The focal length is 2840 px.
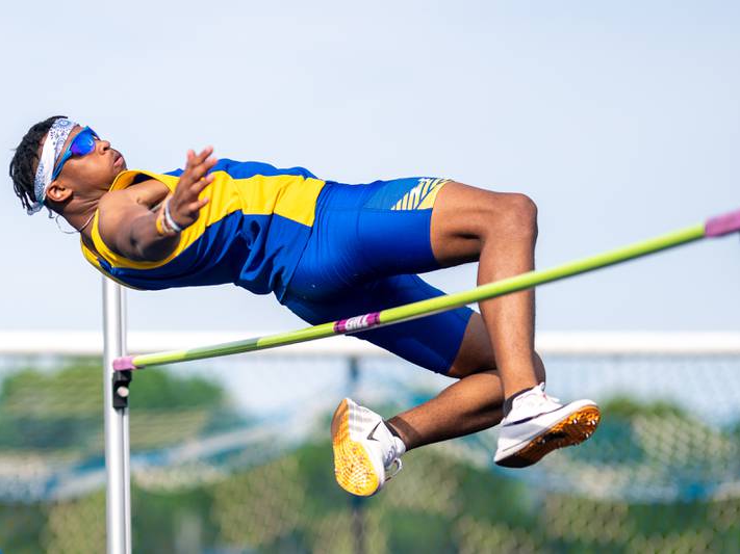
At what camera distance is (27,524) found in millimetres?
50240

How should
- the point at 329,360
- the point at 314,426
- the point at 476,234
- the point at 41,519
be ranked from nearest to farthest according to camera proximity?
the point at 476,234, the point at 329,360, the point at 314,426, the point at 41,519

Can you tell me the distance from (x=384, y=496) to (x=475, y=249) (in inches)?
982

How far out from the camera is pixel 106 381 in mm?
9167

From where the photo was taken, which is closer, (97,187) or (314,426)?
(97,187)

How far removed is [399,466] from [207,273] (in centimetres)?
74

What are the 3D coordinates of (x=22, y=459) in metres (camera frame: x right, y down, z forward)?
(-2.51, 1.32, 20.48)

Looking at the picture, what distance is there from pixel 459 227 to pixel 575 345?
894 cm

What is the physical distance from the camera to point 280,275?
7606 millimetres

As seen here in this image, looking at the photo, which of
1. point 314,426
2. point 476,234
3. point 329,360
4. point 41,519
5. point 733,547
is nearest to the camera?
point 476,234

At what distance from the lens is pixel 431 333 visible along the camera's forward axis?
792 centimetres

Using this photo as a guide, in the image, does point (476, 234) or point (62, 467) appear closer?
point (476, 234)

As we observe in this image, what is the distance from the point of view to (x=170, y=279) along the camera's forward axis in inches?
305

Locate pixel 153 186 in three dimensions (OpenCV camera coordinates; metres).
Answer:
(-0.57, -0.24, 7.48)

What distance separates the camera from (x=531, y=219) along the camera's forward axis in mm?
6854

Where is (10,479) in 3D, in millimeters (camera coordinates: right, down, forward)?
(-2509, 1418, 19853)

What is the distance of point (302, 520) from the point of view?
90.6 ft

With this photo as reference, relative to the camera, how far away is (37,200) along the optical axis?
8042mm

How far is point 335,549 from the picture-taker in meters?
23.4

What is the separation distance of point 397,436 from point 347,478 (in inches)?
16.0

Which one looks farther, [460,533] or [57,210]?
[460,533]

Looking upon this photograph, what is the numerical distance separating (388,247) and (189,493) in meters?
67.0

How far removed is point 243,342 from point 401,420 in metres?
0.52
